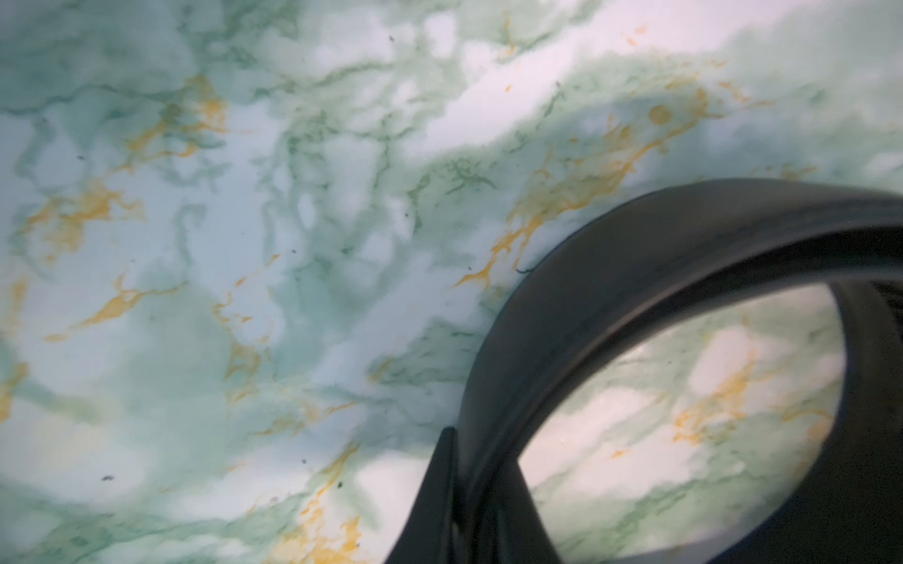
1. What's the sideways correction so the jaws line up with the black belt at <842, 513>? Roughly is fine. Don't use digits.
Thirteen centimetres right
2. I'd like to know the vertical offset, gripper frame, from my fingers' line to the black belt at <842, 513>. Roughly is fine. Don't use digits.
Three centimetres down
